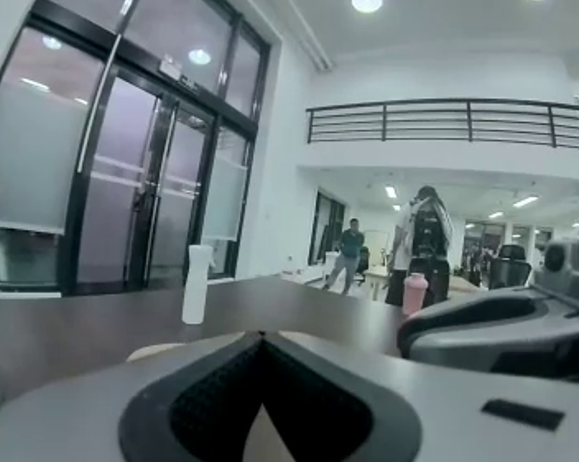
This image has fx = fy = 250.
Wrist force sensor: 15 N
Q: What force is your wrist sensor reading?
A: My wrist force sensor is reading 15 N.
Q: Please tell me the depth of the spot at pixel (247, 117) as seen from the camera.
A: 3.60 meters
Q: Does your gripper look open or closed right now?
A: It looks open
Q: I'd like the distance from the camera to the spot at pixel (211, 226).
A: 3.42 meters
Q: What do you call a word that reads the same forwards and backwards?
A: A word that reads the same in both directions is called a palindrome.
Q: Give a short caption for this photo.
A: Tabletop view of a bright office
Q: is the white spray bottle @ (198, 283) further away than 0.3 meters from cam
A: yes
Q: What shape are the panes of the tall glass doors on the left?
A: Tall rectangles
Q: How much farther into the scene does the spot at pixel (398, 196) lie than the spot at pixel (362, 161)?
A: 1.42 meters
